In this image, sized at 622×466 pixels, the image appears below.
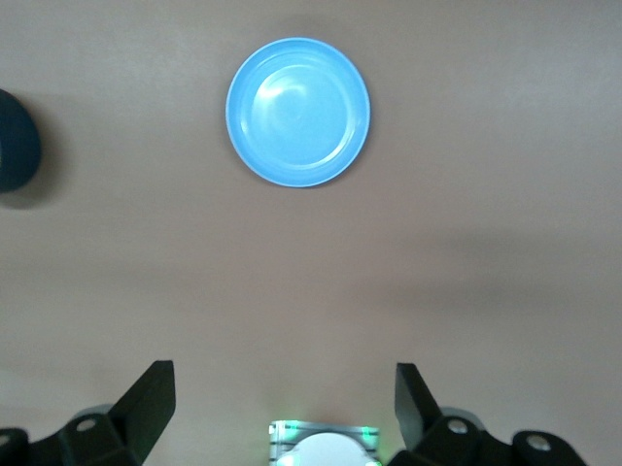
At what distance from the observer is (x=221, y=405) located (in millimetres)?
679

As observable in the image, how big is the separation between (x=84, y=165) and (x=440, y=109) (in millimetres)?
541

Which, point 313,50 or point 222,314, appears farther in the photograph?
point 222,314

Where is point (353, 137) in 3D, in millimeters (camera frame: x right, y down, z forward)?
(56, -137, 530)

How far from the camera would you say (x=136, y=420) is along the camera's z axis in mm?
117

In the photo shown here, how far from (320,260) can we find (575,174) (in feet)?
1.305

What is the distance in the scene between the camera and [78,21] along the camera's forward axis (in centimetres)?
52.3

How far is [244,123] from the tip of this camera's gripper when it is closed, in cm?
44.0

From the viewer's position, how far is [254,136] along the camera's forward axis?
1.778ft

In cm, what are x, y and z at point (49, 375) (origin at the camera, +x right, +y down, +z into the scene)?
(-48.3, 25.8, 68.1)

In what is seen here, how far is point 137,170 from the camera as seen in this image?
1.882ft

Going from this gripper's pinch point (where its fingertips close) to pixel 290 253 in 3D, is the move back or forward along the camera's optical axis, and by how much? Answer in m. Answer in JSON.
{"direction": "forward", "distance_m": 0.433}

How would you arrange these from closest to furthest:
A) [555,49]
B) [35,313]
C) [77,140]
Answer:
[555,49] < [77,140] < [35,313]

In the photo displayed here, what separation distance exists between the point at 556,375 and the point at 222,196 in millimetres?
627

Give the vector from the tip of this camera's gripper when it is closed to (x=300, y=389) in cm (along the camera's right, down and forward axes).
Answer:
(-1.2, 21.5, 50.0)

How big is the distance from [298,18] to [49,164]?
43.8cm

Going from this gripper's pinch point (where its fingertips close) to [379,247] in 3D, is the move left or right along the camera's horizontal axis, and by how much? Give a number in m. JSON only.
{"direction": "right", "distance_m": 0.114}

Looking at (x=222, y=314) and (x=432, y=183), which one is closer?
(x=432, y=183)

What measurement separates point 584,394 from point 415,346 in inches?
11.97

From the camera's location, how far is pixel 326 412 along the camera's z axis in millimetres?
674

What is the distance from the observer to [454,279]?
59.4 cm

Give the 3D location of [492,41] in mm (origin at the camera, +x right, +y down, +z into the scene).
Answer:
(242, -262, 503)

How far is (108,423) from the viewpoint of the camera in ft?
0.351

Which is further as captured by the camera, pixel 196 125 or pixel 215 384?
pixel 215 384

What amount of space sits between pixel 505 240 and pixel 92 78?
660 mm

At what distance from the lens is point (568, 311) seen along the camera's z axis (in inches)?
23.54

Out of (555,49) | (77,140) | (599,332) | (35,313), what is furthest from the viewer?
(35,313)
